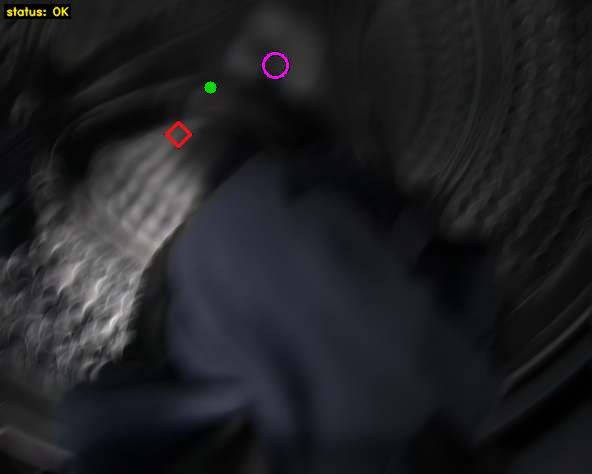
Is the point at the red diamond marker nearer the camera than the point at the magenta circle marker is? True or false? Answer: false
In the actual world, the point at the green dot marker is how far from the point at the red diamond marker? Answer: 4.8 cm
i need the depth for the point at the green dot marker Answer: 16.8 cm
